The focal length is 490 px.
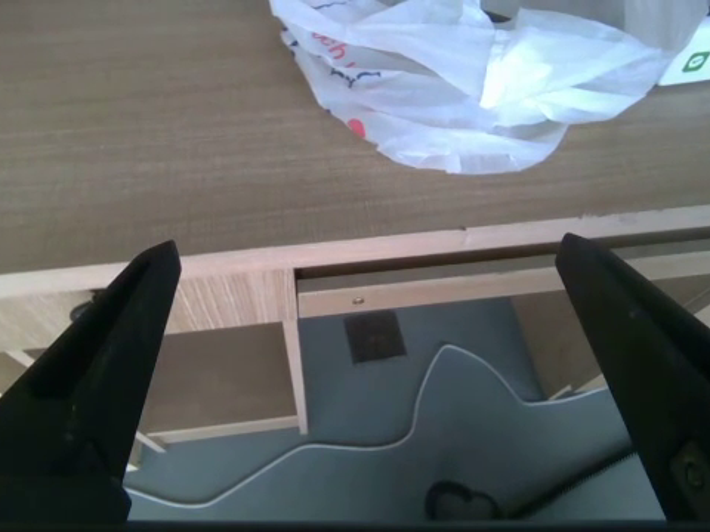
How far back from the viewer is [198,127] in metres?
0.381

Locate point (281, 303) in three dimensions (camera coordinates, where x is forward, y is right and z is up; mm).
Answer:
(440, -66, -35)

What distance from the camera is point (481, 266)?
46.2cm

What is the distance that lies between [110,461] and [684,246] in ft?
1.470

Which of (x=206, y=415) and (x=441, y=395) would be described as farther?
(x=441, y=395)

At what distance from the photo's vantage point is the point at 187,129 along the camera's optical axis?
380 millimetres

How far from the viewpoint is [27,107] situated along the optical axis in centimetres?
38.2

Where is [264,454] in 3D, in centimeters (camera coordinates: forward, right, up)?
(94.4, -17.8, -37.7)

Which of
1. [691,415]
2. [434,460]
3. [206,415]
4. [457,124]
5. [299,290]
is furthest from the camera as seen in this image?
[434,460]

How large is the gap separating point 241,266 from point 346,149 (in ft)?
0.407

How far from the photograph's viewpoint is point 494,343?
1116 mm

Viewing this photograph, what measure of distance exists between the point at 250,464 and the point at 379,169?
2.500 feet

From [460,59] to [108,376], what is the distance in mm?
302

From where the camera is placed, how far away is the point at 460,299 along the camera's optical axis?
495 mm

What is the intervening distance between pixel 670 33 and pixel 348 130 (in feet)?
0.800

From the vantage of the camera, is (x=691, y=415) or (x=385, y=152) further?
(x=385, y=152)

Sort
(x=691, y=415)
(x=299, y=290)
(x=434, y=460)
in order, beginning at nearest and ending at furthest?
1. (x=691, y=415)
2. (x=299, y=290)
3. (x=434, y=460)

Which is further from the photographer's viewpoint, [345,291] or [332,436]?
[332,436]

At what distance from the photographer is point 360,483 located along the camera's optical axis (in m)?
0.934

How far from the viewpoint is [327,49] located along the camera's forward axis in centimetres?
36.3

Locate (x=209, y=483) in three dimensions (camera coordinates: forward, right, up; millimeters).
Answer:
(906, -279, -423)

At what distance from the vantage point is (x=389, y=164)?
37.6cm

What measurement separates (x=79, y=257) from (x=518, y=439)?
943 millimetres
